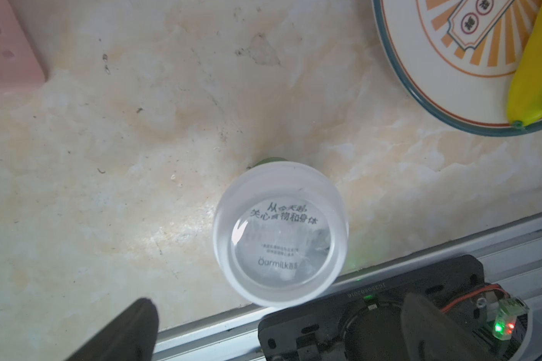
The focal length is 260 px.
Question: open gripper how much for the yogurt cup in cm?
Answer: 6.5

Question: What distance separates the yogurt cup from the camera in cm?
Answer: 12.4

